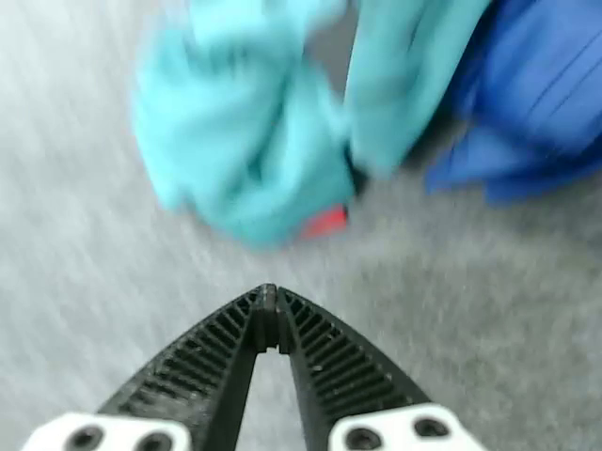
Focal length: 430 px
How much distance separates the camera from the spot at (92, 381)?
Roughly 194 mm.
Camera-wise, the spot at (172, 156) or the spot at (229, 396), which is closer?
The spot at (229, 396).
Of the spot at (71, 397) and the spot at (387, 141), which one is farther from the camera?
The spot at (71, 397).
